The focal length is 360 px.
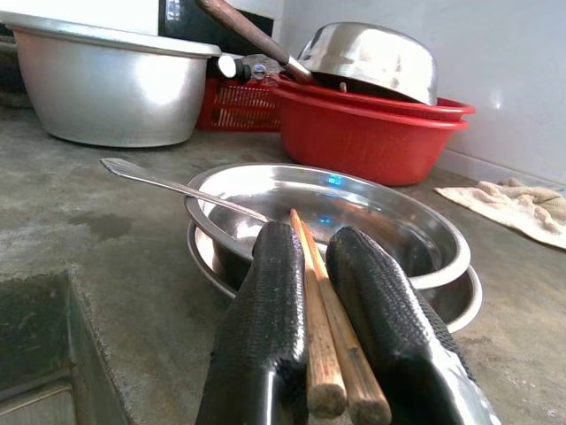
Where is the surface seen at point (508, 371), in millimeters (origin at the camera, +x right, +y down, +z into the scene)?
(117, 85, 186)

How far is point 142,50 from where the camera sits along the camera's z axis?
354 millimetres

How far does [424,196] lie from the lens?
17.81 inches

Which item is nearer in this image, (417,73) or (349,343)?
(349,343)

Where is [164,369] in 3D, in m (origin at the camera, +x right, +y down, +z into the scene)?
(-0.050, 0.068, 0.151)

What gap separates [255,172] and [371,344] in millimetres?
197

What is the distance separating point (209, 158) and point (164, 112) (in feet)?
0.246

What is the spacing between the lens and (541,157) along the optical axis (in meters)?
0.509

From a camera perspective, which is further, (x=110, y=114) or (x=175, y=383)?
(x=110, y=114)

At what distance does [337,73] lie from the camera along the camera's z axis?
42.9cm

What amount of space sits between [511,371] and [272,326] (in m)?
0.186

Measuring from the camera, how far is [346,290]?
75 mm

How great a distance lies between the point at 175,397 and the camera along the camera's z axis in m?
0.139

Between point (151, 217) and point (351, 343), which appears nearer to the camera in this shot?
point (351, 343)

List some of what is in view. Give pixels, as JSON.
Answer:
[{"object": "metal spoon", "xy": [167, 182]}]

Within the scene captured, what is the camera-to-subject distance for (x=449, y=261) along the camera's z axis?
0.606ft

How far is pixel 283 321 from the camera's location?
6.1 centimetres

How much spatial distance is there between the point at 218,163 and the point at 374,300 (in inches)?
15.16
